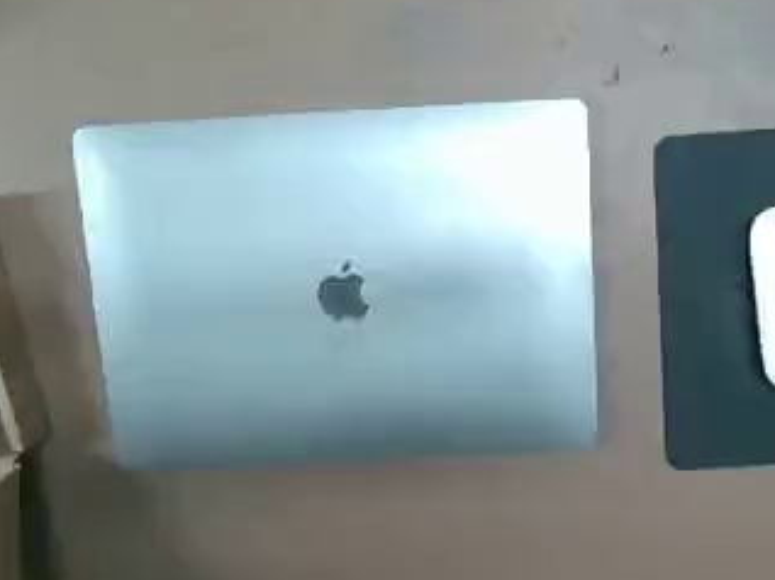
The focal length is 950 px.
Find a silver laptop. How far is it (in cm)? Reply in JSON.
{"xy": [325, 286], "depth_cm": 57.4}
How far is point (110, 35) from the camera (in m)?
0.55
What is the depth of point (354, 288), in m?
0.57
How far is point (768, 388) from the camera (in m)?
0.59
